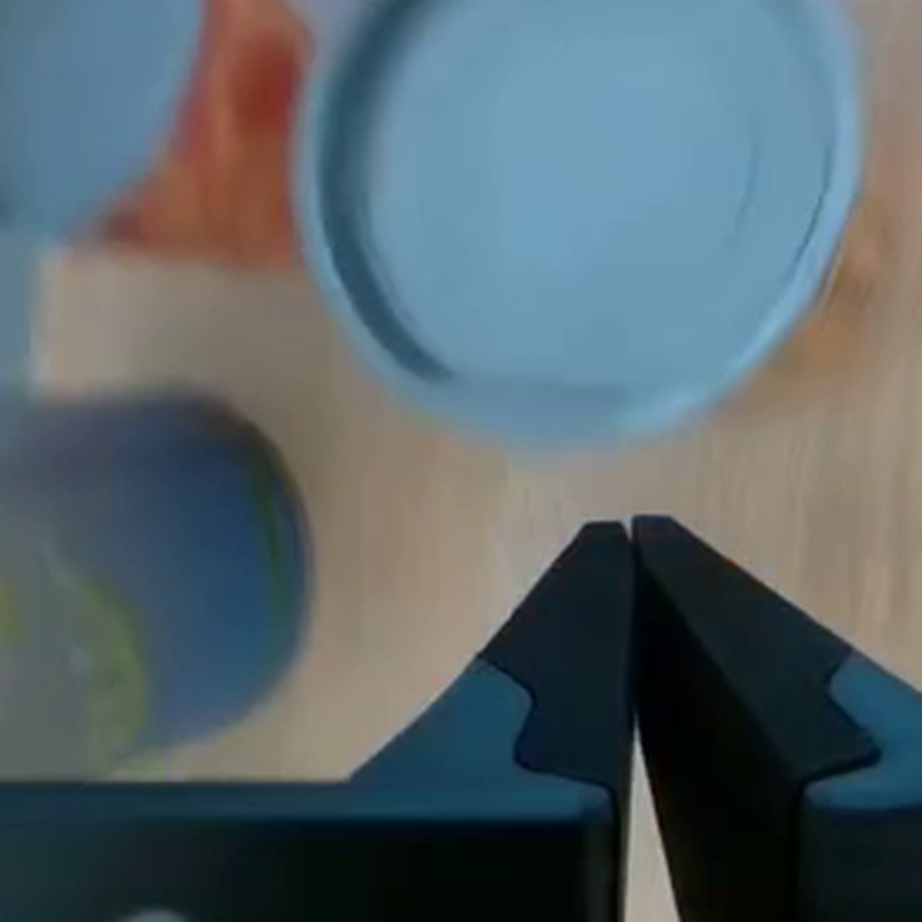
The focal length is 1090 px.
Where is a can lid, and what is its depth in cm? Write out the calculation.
Position in the image: (582, 155)
Edge pixels: (302, 153), (860, 153)
Size in the image = 860 − 302 = 558 px
Actual size ≈ 5.9 cm
Distance from the camera = focal length × actual size ÷ size in the image = 1090 × 5.9 ÷ 558 = 11.5 cm
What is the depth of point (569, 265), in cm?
12.0
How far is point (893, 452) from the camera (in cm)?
16.1
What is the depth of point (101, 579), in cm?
14.8
